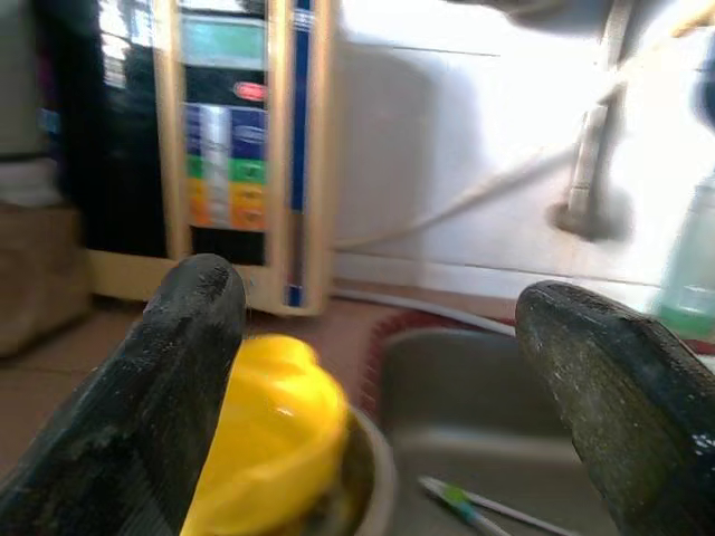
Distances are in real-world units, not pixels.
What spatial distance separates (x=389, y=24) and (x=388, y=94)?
7.4 cm

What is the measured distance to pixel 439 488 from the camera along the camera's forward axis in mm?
459

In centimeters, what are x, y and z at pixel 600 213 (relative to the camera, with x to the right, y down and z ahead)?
(28.5, -6.1, 52.6)

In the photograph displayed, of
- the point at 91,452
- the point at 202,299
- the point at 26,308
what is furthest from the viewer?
the point at 26,308

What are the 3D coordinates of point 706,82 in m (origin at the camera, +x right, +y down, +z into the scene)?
(0.367, -0.194, 0.470)

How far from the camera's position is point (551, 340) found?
0.09m

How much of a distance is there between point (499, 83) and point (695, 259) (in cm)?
28.4

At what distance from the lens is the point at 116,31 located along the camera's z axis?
1.150 ft

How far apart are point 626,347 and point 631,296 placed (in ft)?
1.85

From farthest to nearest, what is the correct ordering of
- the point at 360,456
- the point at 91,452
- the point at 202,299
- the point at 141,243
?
the point at 141,243
the point at 360,456
the point at 202,299
the point at 91,452

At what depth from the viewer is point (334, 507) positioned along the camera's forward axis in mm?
223

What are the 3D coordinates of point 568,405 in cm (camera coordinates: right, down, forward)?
(3.9, 2.6, 8.4)

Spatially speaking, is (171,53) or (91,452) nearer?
(91,452)

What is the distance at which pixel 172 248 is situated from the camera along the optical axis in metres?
0.40

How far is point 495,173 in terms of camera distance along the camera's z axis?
1.708 ft

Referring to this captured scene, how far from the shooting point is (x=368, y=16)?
493 millimetres

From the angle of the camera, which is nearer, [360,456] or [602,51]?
[360,456]

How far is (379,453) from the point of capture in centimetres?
24.5

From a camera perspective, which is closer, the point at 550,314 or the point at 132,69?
the point at 550,314

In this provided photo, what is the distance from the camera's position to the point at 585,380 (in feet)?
0.26

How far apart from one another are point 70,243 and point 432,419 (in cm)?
39.9

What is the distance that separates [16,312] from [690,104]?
0.67 meters

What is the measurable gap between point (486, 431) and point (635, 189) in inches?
12.90
